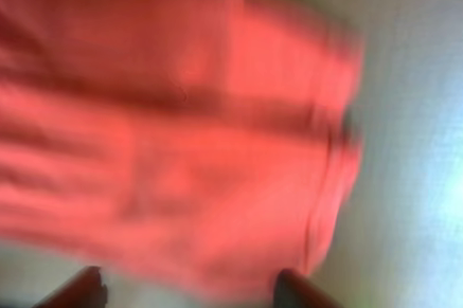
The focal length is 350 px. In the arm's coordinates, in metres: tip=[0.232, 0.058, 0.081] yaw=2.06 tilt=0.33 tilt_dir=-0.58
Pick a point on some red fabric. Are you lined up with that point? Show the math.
Red fabric: at (98, 108)
Going straight down, the gripper lands at: (242, 133)
Error right in the image ~ -0.076 m
Error up in the image ~ 0.003 m
Image right, in the arm's axes = (cos(yaw), sin(yaw)) = (cos(2.06), sin(2.06)) = (-0.470, 0.883)
Image up, in the arm's axes = (-sin(yaw), cos(yaw)) = (-0.883, -0.470)
Move = error right * image right + error up * image up = -0.076 * (-0.470, 0.883) + 0.003 * (-0.883, -0.470) = (0.033, -0.069) m
New position = tip + move = (0.232, 0.058) + (0.033, -0.069) = (0.265, -0.011) m
Distance to move = sqrt(0.033**2 + (-0.069)**2) = 0.076 m
Lined up (within 0.02 m)? 0.076 >= 0.02, so no
